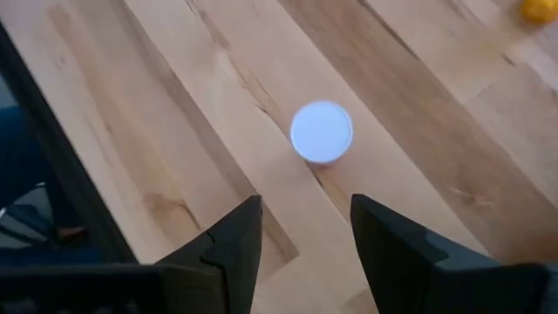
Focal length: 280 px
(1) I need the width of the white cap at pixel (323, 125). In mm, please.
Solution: 26
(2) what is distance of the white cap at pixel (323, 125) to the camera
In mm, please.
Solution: 118
